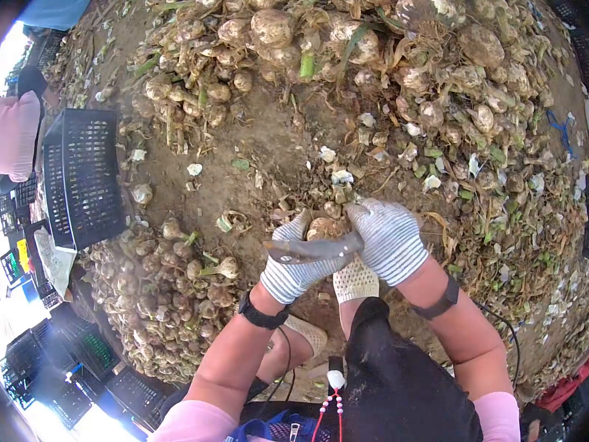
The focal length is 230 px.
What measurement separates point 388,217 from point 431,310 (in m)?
0.137

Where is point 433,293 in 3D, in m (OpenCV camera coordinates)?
(0.169, 0.088, 0.227)

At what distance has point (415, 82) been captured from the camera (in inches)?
9.30

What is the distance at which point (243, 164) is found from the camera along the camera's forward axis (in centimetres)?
46.8

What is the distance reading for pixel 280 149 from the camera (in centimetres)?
44.4

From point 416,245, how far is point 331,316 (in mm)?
345

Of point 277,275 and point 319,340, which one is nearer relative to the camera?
point 277,275

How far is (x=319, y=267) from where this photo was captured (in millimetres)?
241

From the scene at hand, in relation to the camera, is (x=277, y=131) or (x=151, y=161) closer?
(x=277, y=131)

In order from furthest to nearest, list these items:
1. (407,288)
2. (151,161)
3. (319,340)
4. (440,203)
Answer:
(151,161) → (319,340) → (440,203) → (407,288)

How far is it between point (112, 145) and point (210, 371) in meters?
0.737

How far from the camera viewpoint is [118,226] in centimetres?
59.1

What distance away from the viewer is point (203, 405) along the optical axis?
19.2 cm

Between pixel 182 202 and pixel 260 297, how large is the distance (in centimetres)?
40.2

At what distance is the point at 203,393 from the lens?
229 mm

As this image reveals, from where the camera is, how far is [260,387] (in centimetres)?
40.5

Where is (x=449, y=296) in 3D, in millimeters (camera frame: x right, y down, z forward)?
(188, 92, 216)

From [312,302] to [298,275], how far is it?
1.017ft

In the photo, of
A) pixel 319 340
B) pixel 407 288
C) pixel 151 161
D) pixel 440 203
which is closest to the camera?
pixel 407 288

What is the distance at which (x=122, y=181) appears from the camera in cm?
56.4

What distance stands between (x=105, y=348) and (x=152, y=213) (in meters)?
1.075

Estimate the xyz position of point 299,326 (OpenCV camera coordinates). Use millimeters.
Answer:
(12, 254, 501)
